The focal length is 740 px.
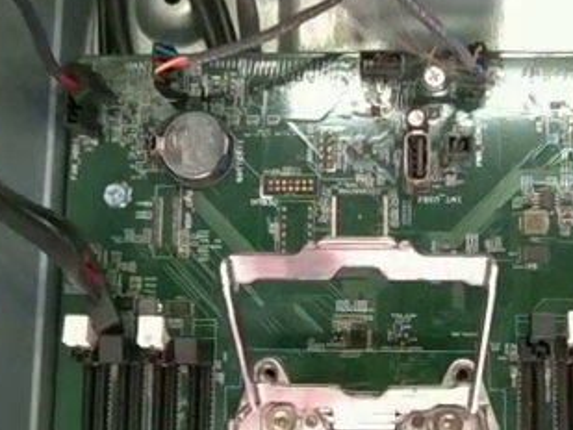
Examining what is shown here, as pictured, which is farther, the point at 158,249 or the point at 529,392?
the point at 158,249

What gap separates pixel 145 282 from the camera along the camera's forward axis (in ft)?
0.72

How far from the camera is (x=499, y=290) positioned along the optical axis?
20.6 cm

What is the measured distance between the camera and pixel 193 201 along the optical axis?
0.22 meters

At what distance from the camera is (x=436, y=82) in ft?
0.71

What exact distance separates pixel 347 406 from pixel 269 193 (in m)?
0.07

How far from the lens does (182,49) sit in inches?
9.66

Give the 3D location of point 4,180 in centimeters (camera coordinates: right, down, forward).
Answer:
(-7.3, -0.9, 19.9)

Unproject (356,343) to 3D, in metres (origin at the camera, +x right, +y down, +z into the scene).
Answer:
(0.020, 0.037, 0.208)

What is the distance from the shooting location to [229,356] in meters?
0.21

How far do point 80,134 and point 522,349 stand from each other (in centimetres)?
14.4

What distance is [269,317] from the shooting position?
213 mm

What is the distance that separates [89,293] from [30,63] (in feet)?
0.22

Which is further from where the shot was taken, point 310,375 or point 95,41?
point 95,41

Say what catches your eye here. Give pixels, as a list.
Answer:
- cpu cover (358, 265)

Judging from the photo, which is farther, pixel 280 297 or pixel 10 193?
pixel 280 297

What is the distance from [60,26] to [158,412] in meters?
0.12

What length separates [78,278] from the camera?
18.6 cm
